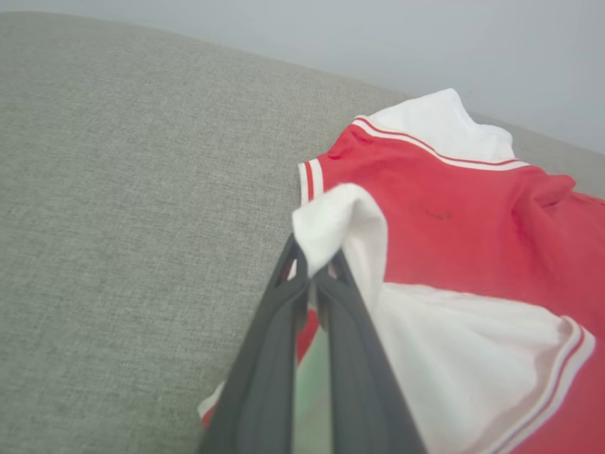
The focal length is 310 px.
(1) Distance of the surface at column 493, row 167 from camera < 30 centimetres?
Solution: Yep
(2) does the camera sit more than 50 centimetres from the surface at column 461, row 202
Solution: Nope
(3) How far back from the lens is the surface at column 409, row 212? No need to be exact.
Solution: ~21 centimetres
(4) how far away is the surface at column 177, row 408 from the camera in this shot
No need to be exact.
Solution: ~13 centimetres
(5) What's the camera depth reading for the surface at column 167, row 137? No need to be exact.
Solution: ~22 centimetres
(6) Work out how far the surface at column 476, row 62 is from the camera's viewpoint. No need to be exact.
Solution: ~47 centimetres
(7) the depth at the surface at column 568, row 115? No need to be exact.
Solution: ~52 centimetres
